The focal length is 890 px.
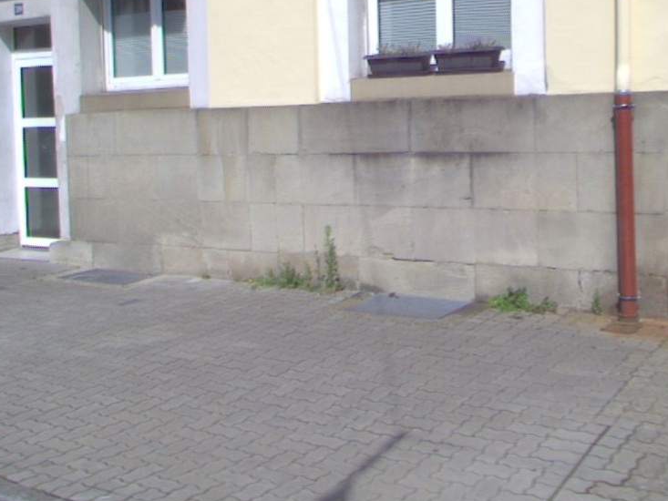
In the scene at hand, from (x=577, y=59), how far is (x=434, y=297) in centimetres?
209

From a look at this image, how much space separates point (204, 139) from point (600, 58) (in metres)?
3.74

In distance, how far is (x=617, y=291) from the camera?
247 inches

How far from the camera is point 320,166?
7.62 meters

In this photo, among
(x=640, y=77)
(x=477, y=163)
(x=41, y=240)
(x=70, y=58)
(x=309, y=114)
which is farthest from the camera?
(x=41, y=240)

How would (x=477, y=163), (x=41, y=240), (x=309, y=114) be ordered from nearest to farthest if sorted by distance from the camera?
(x=477, y=163) < (x=309, y=114) < (x=41, y=240)

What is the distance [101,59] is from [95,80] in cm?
22

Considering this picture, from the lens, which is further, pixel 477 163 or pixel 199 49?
pixel 199 49

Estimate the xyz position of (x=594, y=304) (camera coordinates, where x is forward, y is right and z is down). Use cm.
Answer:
(638, 189, 38)

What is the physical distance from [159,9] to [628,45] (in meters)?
5.04

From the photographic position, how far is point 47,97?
10779 mm

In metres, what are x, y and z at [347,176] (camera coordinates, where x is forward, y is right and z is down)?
(7.47, 0.12, -0.60)

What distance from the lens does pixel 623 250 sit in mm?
6193

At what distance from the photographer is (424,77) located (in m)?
7.10

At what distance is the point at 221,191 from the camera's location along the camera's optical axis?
827cm

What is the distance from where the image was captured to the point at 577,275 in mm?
6435

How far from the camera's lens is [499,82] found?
6.74 metres

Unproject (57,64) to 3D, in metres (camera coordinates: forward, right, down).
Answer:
(9.55, -2.88, -1.89)

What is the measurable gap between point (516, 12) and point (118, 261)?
15.3 ft

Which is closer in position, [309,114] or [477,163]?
[477,163]

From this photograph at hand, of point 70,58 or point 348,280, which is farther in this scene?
point 70,58

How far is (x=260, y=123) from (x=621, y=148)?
327cm

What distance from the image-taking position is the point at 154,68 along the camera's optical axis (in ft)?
30.3
